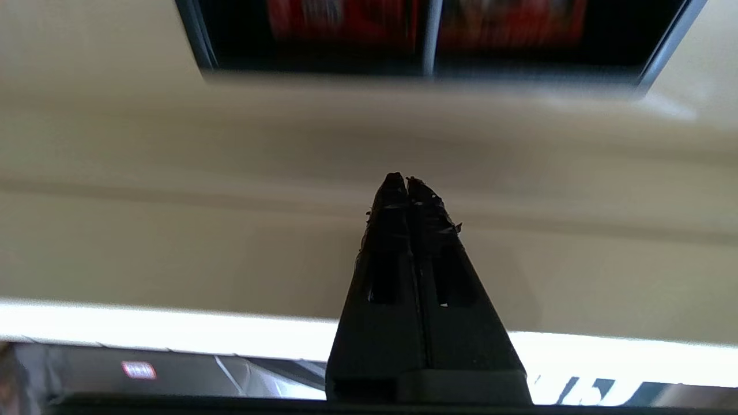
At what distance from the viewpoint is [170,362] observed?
1.311ft

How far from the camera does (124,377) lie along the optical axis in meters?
0.405

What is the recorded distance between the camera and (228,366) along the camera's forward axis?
0.399 metres

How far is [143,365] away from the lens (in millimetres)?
401
